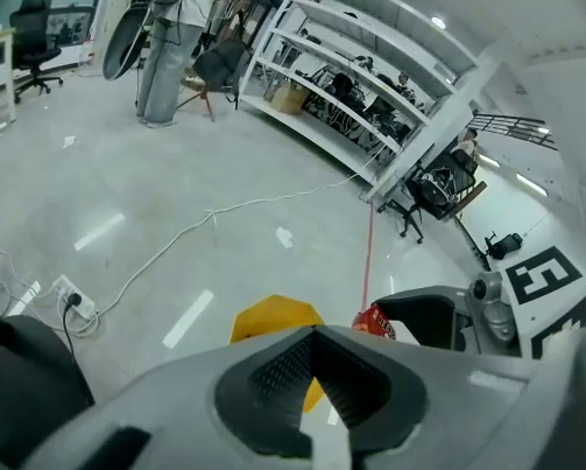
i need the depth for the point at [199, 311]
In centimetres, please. 49.8
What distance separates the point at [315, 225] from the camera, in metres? 1.040
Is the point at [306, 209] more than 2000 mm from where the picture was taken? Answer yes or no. no
